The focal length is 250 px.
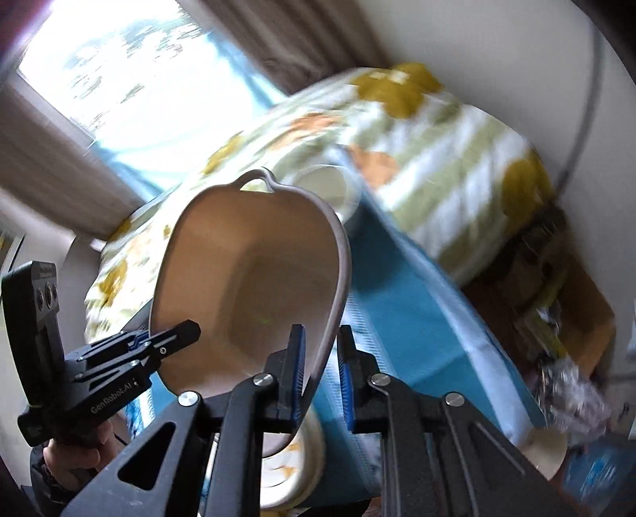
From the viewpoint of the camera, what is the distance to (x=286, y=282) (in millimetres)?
171

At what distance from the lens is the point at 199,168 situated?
1038 millimetres

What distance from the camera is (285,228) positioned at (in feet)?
0.51

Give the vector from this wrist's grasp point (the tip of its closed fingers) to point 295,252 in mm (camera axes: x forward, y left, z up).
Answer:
(35, 17, 49)

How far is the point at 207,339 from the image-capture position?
0.18 m

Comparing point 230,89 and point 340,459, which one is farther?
point 230,89

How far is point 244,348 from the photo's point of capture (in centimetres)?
17.8

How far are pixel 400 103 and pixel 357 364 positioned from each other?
73.0 cm

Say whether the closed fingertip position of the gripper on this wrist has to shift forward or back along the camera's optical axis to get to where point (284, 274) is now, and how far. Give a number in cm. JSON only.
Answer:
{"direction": "forward", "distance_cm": 4.3}

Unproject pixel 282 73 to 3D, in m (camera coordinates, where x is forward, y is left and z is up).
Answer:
(0.948, 0.190, 1.019)

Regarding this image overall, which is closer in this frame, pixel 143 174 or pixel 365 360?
pixel 365 360

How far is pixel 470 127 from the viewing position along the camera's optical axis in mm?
463

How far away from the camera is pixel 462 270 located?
1.549 ft

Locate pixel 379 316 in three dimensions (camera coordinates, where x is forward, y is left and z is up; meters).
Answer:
(0.245, -0.062, -0.047)

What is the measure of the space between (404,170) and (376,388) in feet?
1.84

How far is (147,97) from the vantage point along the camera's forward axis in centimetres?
82.5

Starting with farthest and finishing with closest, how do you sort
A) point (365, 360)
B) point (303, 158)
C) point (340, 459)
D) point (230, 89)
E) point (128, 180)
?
point (128, 180), point (230, 89), point (303, 158), point (340, 459), point (365, 360)

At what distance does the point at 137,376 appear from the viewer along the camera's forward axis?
0.339 ft

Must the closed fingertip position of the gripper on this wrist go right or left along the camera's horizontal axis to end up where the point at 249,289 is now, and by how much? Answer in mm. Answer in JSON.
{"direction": "left", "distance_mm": 57}

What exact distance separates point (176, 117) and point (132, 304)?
1030mm

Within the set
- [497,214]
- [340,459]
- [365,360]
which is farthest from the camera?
[497,214]

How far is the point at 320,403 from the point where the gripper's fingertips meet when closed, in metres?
0.15

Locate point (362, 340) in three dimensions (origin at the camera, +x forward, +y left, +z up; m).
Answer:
(0.243, -0.044, -0.072)

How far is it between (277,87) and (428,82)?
34.83 inches

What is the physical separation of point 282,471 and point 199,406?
0.22 m

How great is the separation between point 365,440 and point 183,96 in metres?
1.56
